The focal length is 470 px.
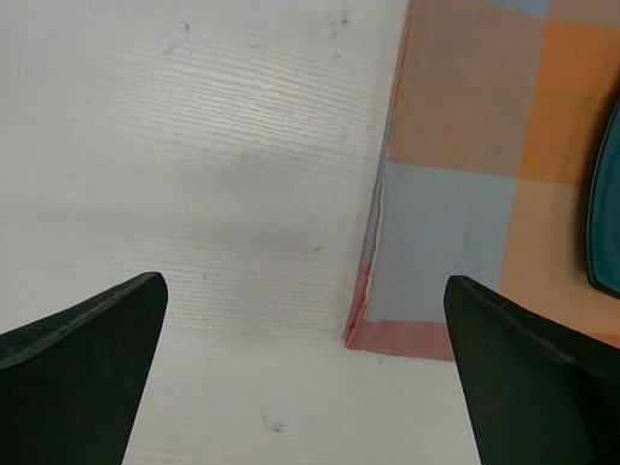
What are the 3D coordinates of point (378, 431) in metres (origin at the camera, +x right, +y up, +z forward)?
(0.050, -0.143, 0.338)

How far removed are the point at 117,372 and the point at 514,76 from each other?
29.2cm

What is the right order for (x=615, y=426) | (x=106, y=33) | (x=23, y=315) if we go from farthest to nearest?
(x=23, y=315) → (x=106, y=33) → (x=615, y=426)

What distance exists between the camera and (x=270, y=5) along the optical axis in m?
0.284

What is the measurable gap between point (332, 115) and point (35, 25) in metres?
0.182

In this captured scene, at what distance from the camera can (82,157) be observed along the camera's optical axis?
290 mm

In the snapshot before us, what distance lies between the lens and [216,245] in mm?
306

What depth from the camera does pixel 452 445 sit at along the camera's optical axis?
0.345 meters

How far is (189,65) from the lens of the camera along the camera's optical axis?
286mm

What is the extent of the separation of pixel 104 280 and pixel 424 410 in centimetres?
23.7

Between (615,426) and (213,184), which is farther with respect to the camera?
(213,184)

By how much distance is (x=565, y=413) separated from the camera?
0.247 feet

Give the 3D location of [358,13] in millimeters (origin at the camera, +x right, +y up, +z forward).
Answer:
(30, 135, 289)

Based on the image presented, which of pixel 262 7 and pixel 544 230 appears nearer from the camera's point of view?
pixel 262 7

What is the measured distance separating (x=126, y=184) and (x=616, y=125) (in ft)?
1.034

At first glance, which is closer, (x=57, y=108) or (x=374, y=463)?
(x=57, y=108)

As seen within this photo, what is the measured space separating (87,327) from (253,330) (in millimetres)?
220

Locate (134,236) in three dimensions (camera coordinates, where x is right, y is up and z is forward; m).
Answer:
(-0.110, -0.002, 0.300)

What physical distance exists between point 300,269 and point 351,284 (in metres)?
0.036

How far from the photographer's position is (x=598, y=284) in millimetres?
312

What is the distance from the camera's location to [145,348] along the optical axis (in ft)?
0.445

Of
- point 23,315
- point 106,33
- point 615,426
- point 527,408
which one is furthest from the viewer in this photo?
point 23,315

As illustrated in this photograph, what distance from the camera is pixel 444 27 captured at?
292 mm
